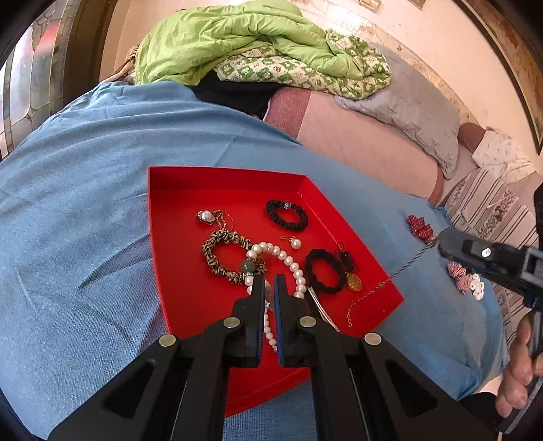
The distance from the camera to the grey pillow seen at <417, 112> is 54.2cm.
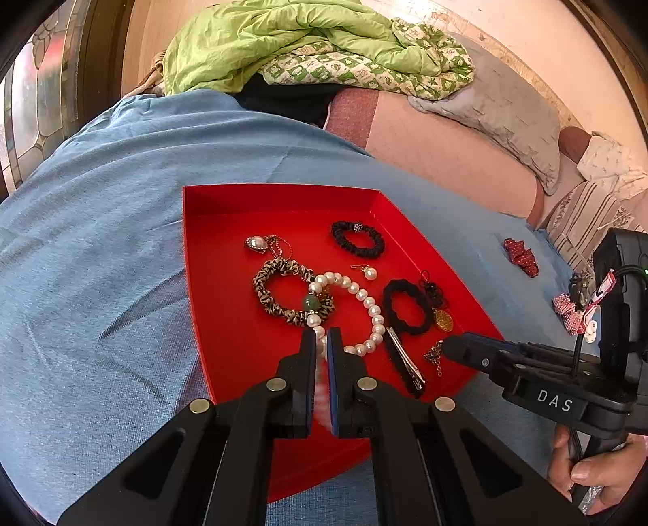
The distance from the camera to the red tray seen at <283, 202> is 25.4cm.
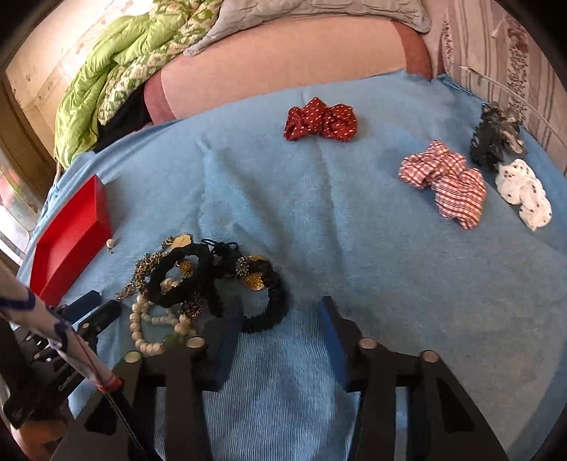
The distance from the camera to the checked scrunchie seen at <447, 181> is 12.8cm.
